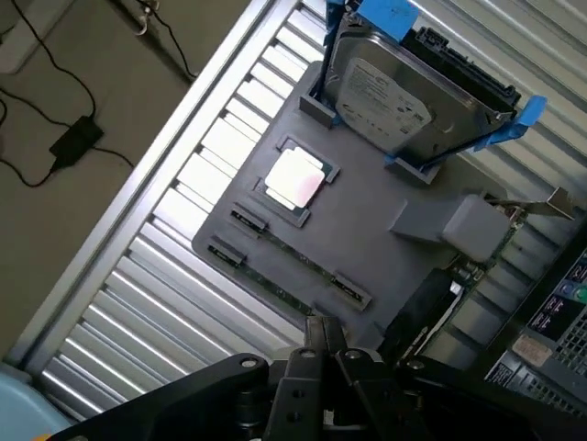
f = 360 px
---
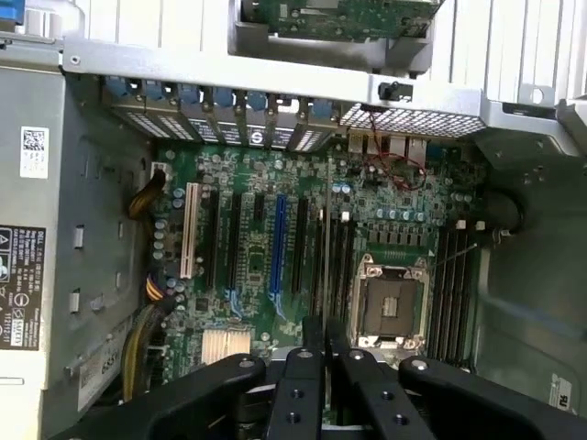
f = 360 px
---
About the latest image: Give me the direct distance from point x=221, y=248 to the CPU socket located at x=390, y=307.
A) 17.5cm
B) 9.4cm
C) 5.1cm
A
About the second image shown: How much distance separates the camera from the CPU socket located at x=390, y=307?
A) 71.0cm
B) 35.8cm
B
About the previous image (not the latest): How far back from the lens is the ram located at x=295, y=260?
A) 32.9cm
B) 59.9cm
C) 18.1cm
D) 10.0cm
A
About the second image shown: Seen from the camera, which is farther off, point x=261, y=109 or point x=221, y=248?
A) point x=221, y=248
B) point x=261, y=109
A
